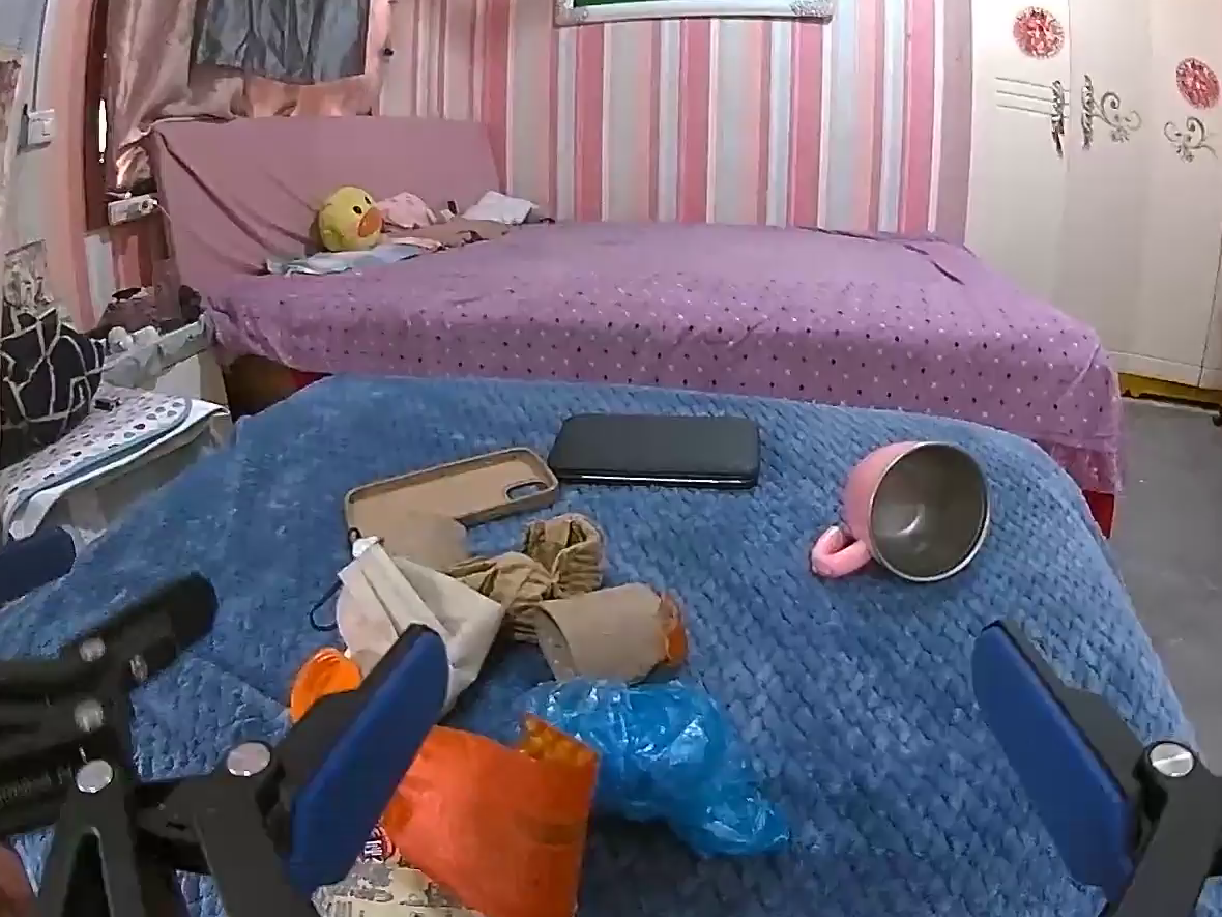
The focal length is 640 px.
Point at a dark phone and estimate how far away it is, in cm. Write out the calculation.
Location: (598, 447)
Endpoints: (554, 445), (758, 453)
Apparent size = √((758 − 554)² + (453 − 445)²) = 204 px
Physical size ≈ 15.0 cm
Depth = focal length × physical size ÷ apparent size = 640 × 15.0 ÷ 204 = 47.1 cm
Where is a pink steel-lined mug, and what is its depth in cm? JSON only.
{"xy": [913, 503], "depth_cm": 36.0}
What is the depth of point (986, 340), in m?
0.991
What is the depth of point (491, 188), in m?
2.843
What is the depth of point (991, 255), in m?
2.149
